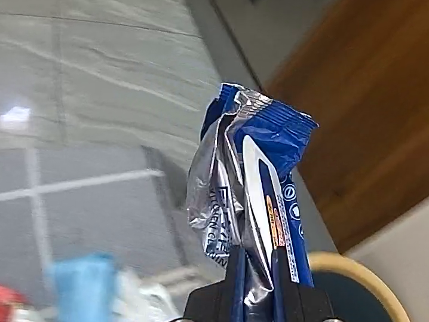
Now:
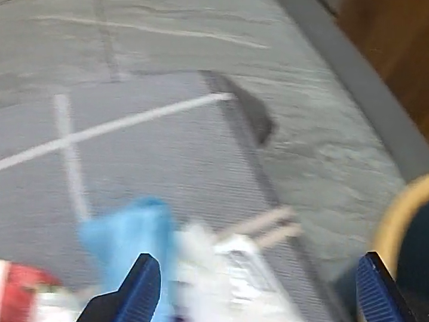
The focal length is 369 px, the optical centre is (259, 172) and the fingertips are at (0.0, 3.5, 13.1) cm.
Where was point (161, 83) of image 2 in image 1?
[111, 154]
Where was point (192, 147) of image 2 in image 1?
[129, 212]
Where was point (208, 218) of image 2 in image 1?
[136, 268]
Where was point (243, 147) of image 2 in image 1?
[167, 217]
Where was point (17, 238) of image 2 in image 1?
out of view
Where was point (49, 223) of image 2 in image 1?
[18, 255]
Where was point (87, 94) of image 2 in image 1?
[52, 151]
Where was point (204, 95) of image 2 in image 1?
[142, 169]
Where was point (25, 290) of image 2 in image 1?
[4, 305]
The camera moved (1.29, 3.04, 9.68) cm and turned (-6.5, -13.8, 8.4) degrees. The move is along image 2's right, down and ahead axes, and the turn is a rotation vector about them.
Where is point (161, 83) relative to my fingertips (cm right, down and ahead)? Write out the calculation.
Match in image 1: (111, 154)
Lens distortion: too large to triangulate
Depth by eye ≈ 30.6 cm
Right of the camera ≈ -8.5 cm
Down from the camera ≈ -7.7 cm
Offset = (right, down, depth) − fingertips = (-8.5, -7.7, 30.6) − (0.0, 3.5, 13.1) = (-8.5, -11.2, 17.5) cm
Between the fingers? no
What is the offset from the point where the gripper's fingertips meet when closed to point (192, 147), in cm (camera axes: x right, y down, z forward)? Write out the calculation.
Match in image 1: (129, 212)
Lens distortion: too large to triangulate
Depth by eye ≈ 27.9 cm
Right of the camera = (x − centre x) × depth / focal length = (192 − 259) × 27.9 / 369 = -5.1 cm
Down from the camera = (y − centre y) × depth / focal length = (147 − 172) × 27.9 / 369 = -1.9 cm
Offset = (right, down, depth) − fingertips = (-5.1, -1.9, 27.9) − (0.0, 3.5, 13.1) = (-5.1, -5.4, 14.8) cm
Between the fingers? no
